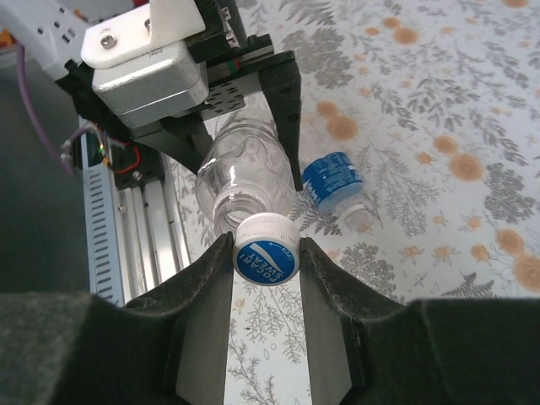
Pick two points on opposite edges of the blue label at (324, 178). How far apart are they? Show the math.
Real span ~ 5.9 cm
Edge pixels: (306, 188), (352, 165)
Span in pixels = sqrt((352 - 306)**2 + (188 - 165)**2) = 51 px
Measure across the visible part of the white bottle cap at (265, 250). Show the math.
Real span ~ 3.1 cm
Edge pixels: (265, 285), (267, 213)
Span in pixels = sqrt((267 - 265)**2 + (285 - 213)**2) = 72 px
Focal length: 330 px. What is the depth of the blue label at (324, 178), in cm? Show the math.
Distance = focal length * real span / span in pixels = 330 * 5.9 / 51 = 38.2 cm
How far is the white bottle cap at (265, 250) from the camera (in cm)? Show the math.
Distance = focal length * real span / span in pixels = 330 * 3.1 / 72 = 14.2 cm
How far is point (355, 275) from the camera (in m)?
0.39
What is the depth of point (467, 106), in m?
0.48
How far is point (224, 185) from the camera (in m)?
0.18
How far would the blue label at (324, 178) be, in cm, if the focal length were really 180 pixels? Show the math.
Distance = focal length * real span / span in pixels = 180 * 5.9 / 51 = 20.8 cm
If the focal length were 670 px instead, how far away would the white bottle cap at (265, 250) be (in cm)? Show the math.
Distance = focal length * real span / span in pixels = 670 * 3.1 / 72 = 28.8 cm
